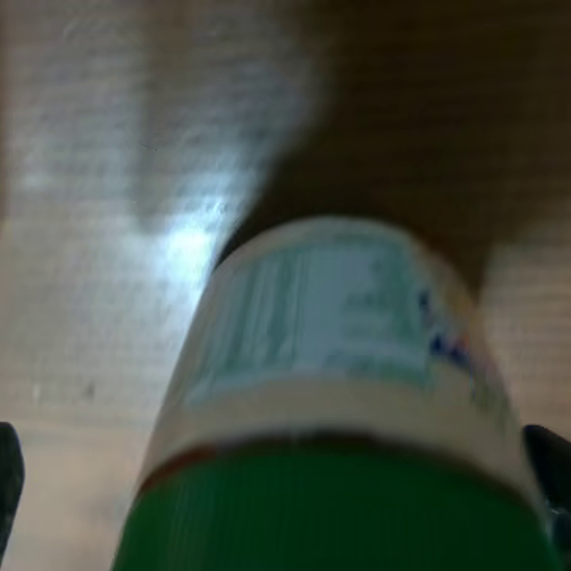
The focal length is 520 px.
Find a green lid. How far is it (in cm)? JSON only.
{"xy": [278, 509], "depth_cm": 5.7}
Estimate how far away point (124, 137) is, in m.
0.109
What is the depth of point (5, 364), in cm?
15.6
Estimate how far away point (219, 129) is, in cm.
10.6
